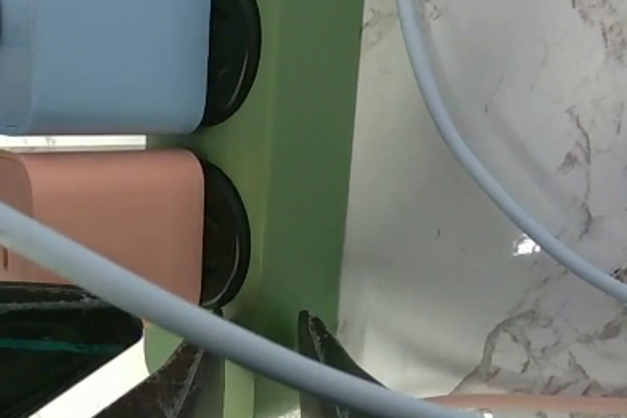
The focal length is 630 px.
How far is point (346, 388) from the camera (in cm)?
9.7
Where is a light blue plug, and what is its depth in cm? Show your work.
Pixel: (100, 52)
Opposite edges: (0, 14), (209, 14)
Span in pixels = 209 − 0 = 209 px
True span ≈ 4.1 cm
Distance = focal length × true span / span in pixels = 630 × 4.1 / 209 = 12.4 cm
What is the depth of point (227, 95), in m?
0.135
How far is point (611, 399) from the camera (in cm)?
12.0
